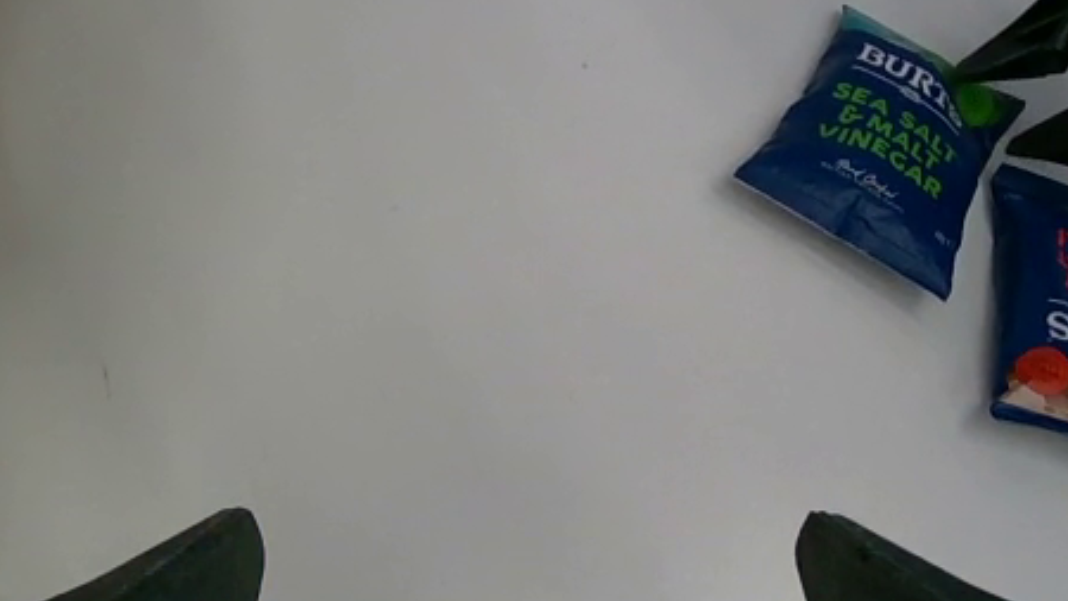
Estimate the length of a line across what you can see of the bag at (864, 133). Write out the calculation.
Physical size ≈ 11.4 cm
Opposite edges: (803, 98), (972, 195)
Size in the image = sqrt((972 - 803)^2 + (195 - 98)^2) = 195 px
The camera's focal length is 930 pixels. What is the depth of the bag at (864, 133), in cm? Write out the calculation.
Distance = focal length * physical size / size in the image = 930 * 11.4 / 195 = 54.4 cm
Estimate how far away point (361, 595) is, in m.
0.406
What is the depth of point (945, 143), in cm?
54.7
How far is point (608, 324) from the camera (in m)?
0.486
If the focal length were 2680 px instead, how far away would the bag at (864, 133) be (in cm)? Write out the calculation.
Distance = focal length * physical size / size in the image = 2680 * 11.4 / 195 = 156.7 cm
